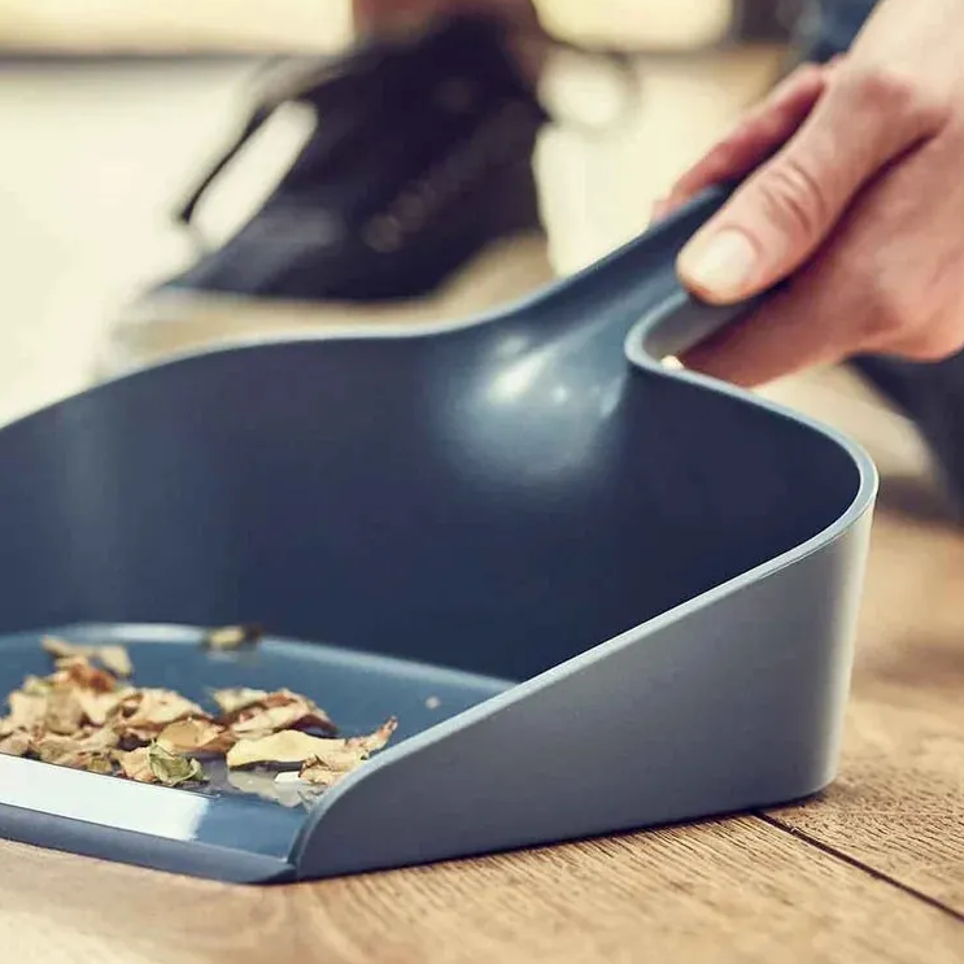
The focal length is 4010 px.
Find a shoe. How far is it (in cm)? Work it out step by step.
Location: (371, 203)
Edge pixels: (107, 369), (537, 96)
Size in pixels = sqrt((537 - 107)^2 + (369 - 96)^2) = 509 px
Real size ≈ 16.5 cm
Distance = focal length * real size / size in pixels = 4010 * 16.5 / 509 = 130.0 cm
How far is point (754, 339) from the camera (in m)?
0.891
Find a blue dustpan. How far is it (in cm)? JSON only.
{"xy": [366, 566], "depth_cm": 89.3}
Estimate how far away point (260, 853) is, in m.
0.720
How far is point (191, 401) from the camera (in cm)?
90.0
